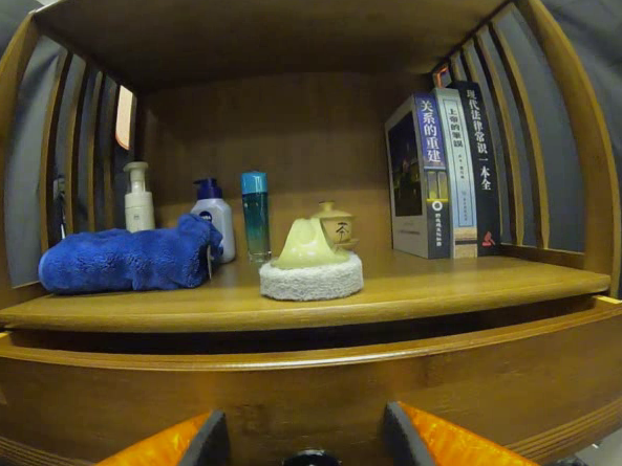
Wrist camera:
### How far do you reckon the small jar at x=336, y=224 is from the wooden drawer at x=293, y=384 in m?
0.371 m.

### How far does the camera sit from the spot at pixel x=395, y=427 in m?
0.122 m.

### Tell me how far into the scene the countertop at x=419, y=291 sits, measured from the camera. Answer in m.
0.243 m.

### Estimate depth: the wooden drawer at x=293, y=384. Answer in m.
0.139 m.

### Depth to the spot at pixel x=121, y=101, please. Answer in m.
0.506 m.

